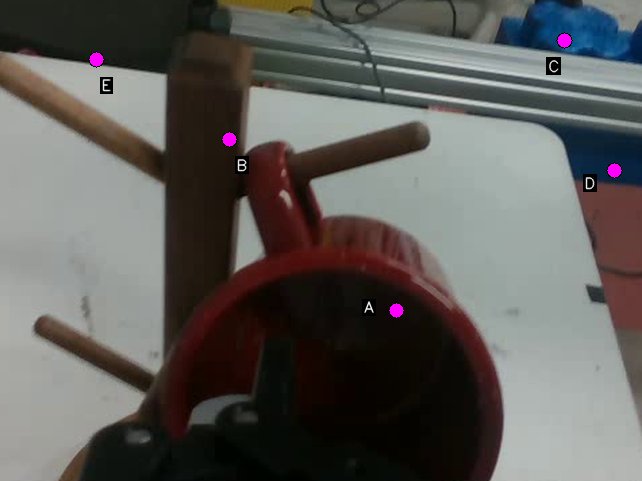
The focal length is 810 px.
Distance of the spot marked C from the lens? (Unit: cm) 100.5 cm.
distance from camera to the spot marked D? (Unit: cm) 110.3 cm.
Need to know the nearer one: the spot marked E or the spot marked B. The spot marked B.
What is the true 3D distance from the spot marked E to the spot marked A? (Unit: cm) 58.6 cm.
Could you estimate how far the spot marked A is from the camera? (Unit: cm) 26.2 cm.
